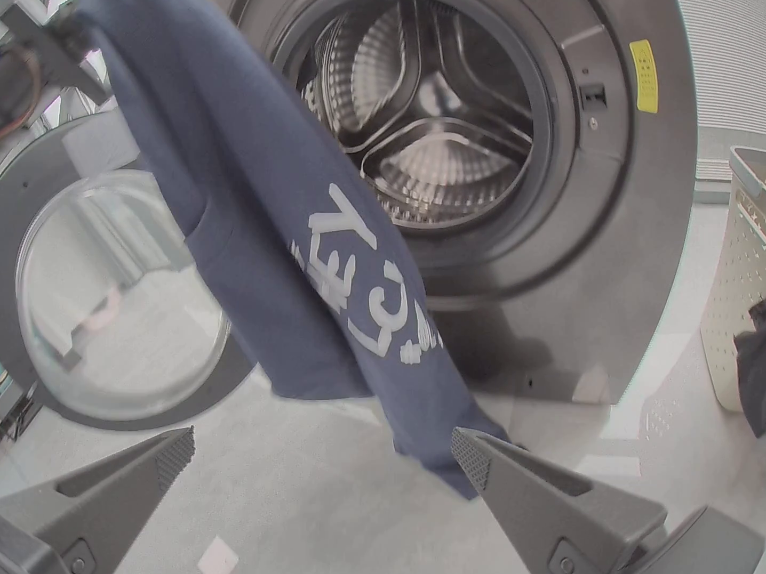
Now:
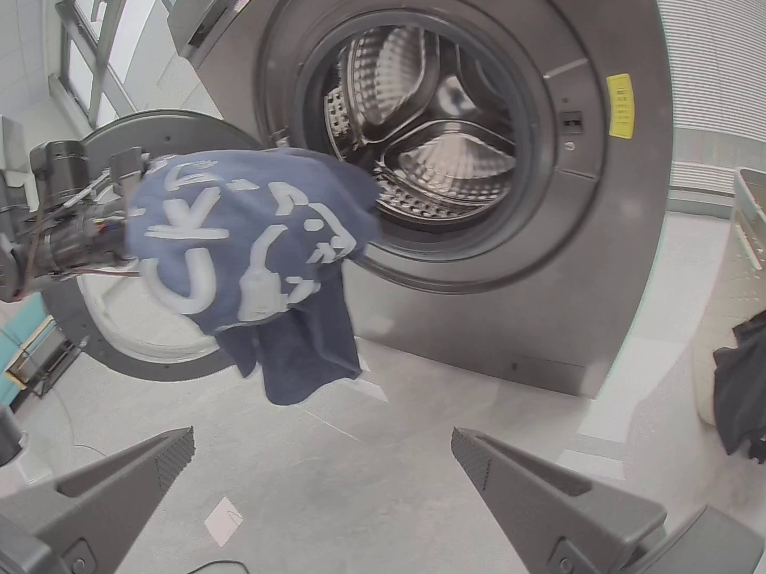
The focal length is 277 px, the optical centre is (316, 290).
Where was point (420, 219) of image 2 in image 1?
[411, 227]
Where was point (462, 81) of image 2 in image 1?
[447, 78]
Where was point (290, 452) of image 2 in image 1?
[284, 502]
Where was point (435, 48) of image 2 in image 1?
[415, 45]
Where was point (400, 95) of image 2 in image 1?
[376, 99]
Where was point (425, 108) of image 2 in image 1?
[406, 111]
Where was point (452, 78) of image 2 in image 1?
[436, 75]
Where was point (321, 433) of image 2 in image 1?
[318, 477]
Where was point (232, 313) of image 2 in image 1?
moved
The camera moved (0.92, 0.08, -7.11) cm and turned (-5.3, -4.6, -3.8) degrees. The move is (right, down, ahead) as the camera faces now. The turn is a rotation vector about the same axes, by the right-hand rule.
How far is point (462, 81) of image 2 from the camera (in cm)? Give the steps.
In image 1: (447, 78)
Lens distortion: too large to triangulate
Estimated depth ~ 38.6 cm
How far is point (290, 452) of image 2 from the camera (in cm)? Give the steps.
In image 1: (284, 502)
Lens distortion: too large to triangulate
Estimated depth ~ 57.2 cm
